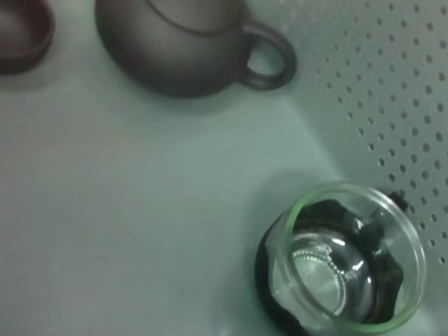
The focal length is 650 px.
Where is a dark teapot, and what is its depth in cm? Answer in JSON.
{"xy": [177, 30], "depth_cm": 32.0}
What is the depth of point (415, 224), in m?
0.346
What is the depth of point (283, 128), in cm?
38.2
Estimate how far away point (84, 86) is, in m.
0.334
